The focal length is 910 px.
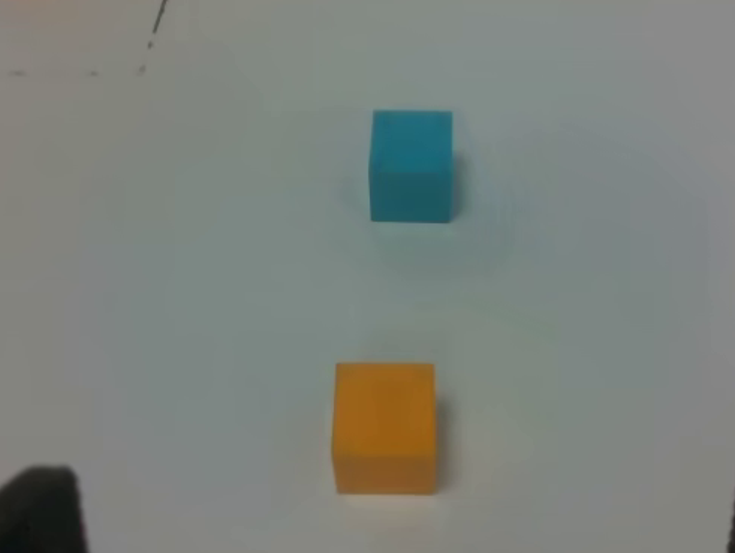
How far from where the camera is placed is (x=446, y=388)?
1.190 feet

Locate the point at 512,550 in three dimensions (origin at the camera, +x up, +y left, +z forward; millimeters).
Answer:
(-97, -51, 325)

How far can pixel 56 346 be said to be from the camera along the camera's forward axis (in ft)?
1.22

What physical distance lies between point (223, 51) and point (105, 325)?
6.93 inches

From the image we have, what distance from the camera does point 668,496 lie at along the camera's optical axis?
338mm

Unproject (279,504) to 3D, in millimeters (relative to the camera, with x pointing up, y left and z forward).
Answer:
(-83, 32, 333)

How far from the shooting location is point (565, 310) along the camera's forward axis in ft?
1.27

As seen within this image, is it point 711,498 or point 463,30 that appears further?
point 463,30

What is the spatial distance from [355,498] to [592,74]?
26.3 cm

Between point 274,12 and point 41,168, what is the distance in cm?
15.6

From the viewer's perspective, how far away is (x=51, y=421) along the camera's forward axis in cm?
35.1

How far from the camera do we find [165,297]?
0.39 m

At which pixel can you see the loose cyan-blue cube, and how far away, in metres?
(412, 165), 0.387 metres

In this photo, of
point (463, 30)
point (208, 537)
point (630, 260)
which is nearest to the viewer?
point (208, 537)

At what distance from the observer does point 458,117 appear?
0.46 m

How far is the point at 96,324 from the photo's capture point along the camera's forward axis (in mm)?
377

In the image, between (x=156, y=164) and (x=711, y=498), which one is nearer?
(x=711, y=498)

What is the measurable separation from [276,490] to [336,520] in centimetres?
2.5
